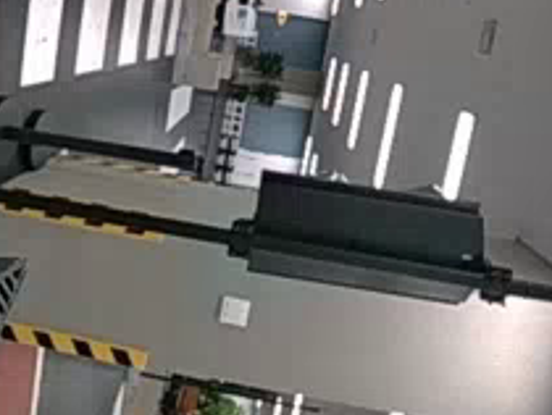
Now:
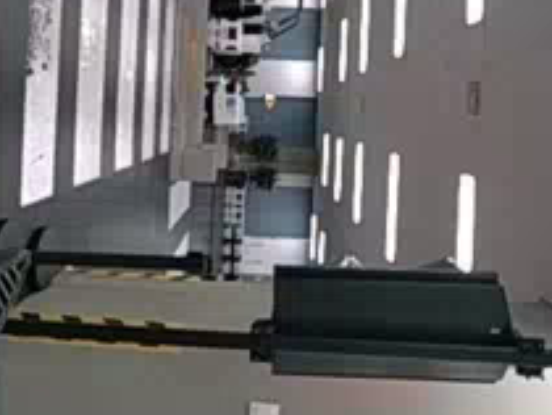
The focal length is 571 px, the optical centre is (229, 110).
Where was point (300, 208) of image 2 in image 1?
[298, 129]
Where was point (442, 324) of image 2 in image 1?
[417, 244]
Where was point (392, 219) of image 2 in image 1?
[386, 149]
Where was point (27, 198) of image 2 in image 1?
[27, 79]
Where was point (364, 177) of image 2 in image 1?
[364, 105]
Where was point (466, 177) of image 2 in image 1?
[466, 114]
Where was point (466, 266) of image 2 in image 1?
[451, 195]
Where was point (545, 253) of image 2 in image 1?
[529, 196]
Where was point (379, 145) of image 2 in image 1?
[385, 76]
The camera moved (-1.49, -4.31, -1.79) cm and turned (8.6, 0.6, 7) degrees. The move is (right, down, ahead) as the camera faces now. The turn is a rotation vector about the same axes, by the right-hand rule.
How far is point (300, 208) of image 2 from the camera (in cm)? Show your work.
Match in image 1: (298, 129)
Lens distortion: small
Without the rotation = (298, 129) rotated by (-8.6, -0.6, -7) degrees = (300, 207)
Parallax in y = 207 − 208 = -1 px, too small to triangulate
Depth ≈ 1201.8 cm
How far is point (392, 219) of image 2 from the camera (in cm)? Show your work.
Match in image 1: (386, 149)
Lens distortion: small
Without the rotation = (386, 149) rotated by (-8.6, -0.6, -7) degrees = (391, 217)
Parallax in y = 217 − 219 = -2 px, too small to triangulate
Depth ≈ 654.1 cm
